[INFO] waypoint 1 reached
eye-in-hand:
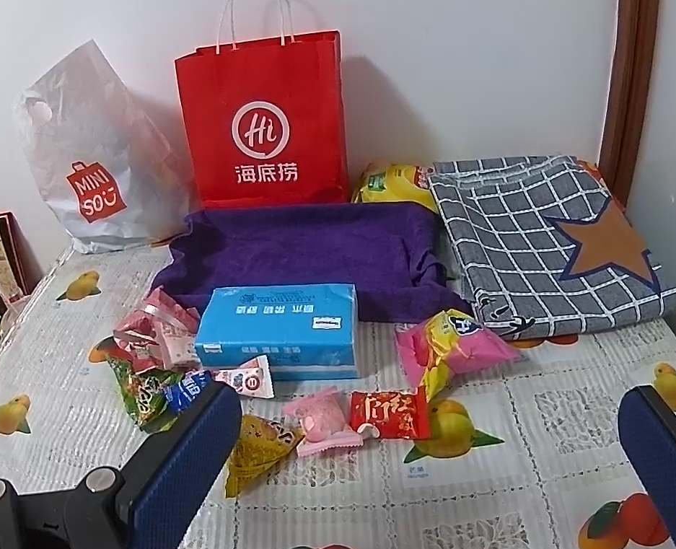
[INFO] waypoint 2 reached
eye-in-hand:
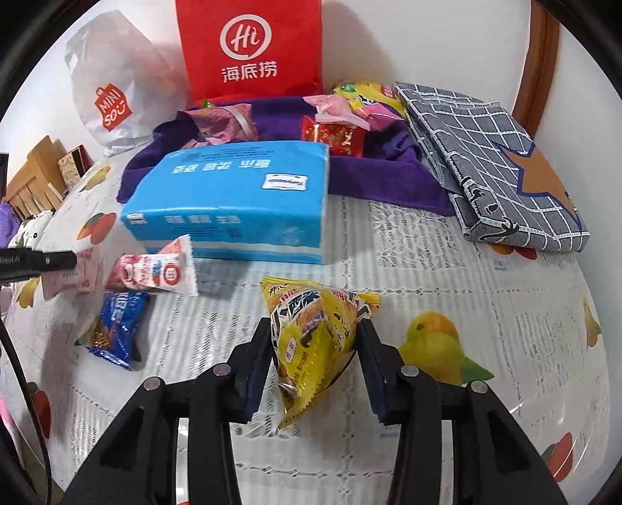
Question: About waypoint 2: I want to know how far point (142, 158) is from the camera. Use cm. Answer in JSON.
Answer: {"answer_cm": 22.2}

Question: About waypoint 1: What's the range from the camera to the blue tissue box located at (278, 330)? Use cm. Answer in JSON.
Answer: {"answer_cm": 40.8}

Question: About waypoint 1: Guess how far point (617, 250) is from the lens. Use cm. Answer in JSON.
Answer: {"answer_cm": 48.3}

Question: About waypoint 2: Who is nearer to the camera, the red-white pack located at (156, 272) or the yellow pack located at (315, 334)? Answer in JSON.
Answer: {"answer": "yellow pack"}

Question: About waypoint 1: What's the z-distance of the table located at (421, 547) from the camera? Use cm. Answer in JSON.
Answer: {"answer_cm": 28.1}

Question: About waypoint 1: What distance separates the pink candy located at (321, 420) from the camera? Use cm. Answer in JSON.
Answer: {"answer_cm": 36.5}

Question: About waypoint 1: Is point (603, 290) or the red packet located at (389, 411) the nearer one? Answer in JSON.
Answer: {"answer": "red packet located at (389, 411)"}

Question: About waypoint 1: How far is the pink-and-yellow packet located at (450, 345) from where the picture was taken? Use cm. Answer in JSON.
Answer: {"answer_cm": 37.3}

